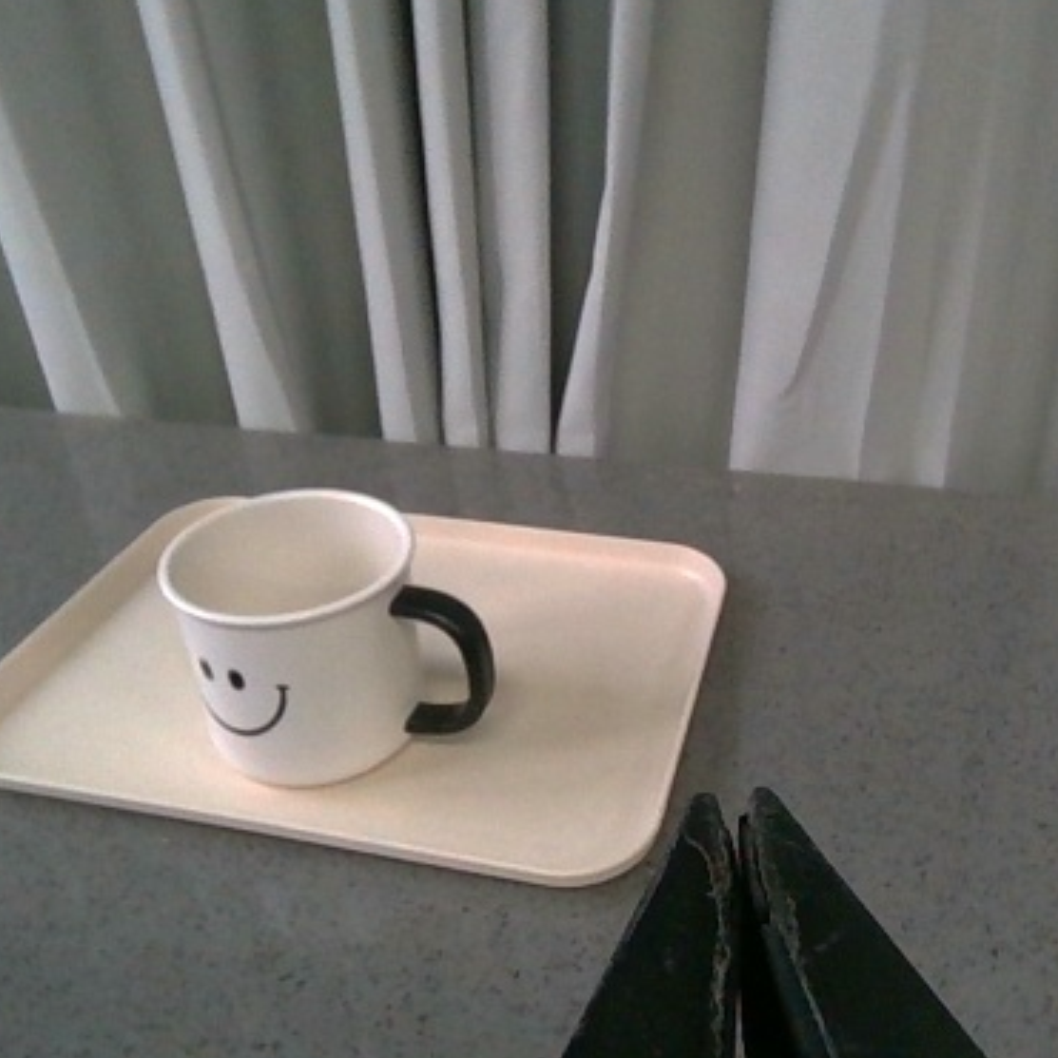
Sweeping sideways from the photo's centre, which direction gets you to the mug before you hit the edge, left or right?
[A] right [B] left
B
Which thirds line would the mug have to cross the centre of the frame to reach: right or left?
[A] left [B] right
B
